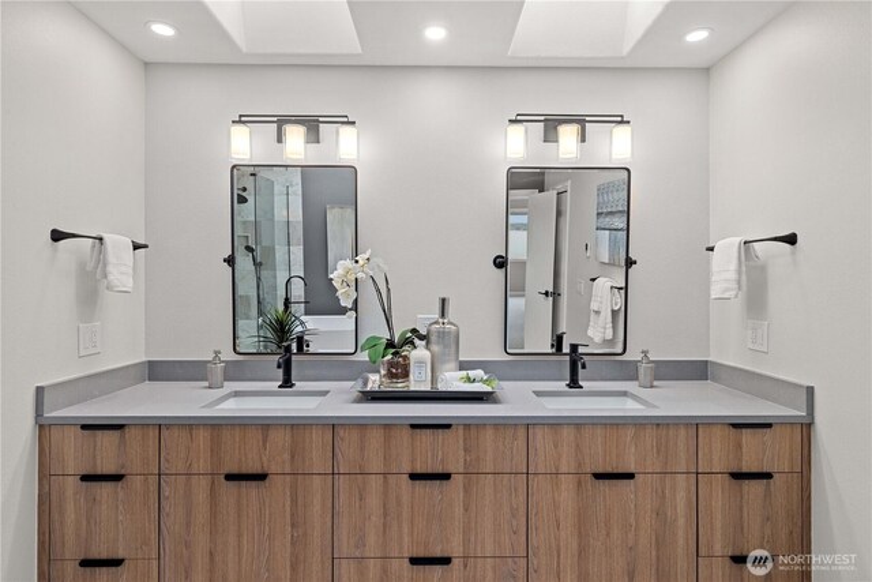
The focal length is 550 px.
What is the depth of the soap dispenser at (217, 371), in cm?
233.0
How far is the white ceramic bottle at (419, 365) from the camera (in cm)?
211.5
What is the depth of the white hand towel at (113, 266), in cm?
201.6
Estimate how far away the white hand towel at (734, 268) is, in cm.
207.8
